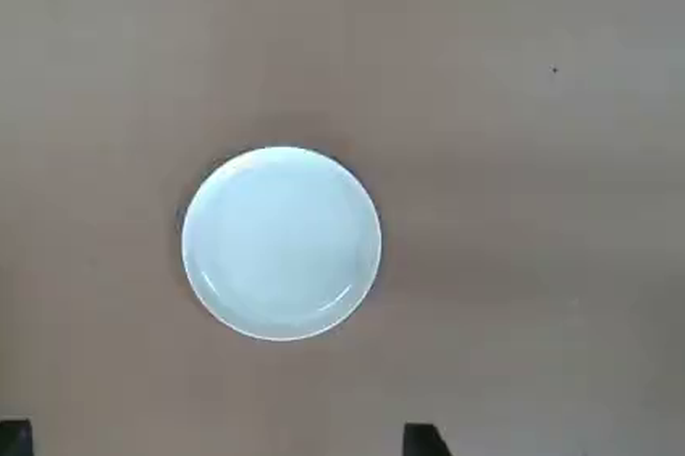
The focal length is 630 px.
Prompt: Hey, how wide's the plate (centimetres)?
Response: 18 cm

